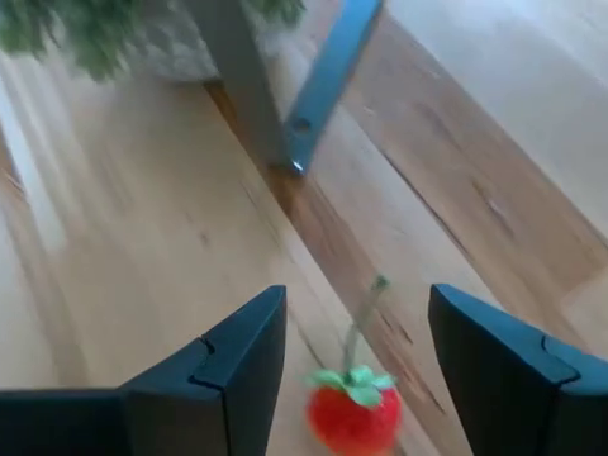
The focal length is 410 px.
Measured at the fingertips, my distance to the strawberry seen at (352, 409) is 0.037 m.
